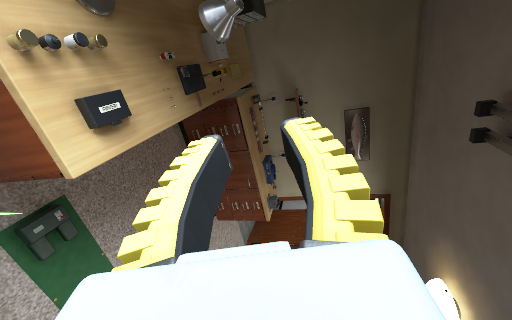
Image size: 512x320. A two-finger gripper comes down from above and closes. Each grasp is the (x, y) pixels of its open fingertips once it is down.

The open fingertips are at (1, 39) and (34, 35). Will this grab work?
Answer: Yes

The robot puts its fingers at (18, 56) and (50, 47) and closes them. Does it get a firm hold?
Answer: No

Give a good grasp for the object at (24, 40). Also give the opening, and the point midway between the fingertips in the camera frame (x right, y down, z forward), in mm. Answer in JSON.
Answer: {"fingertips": [[8, 27], [33, 53]], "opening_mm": 58, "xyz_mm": [-548, -277, 512]}

